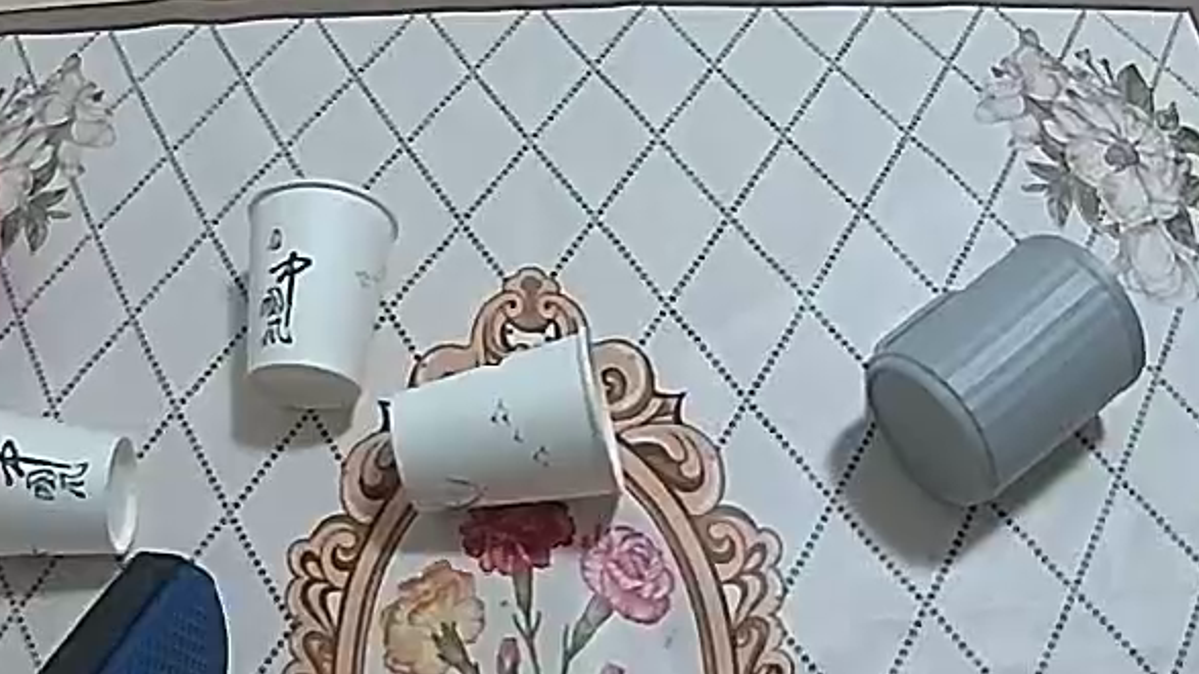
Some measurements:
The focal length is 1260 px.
Which is horizontally closer to the image's left edge, the white printed cup at (325, 239) or the plain white cup at (7, 478)?

The plain white cup

If this photo were printed on thin paper, held up to a light and viewed from the back, on which side would the white printed cup at (325, 239) be: right or left?

Right

If this photo were rotated a quarter turn anticlockwise, which part would the plain white cup at (7, 478) end up in, bottom or top?

Bottom

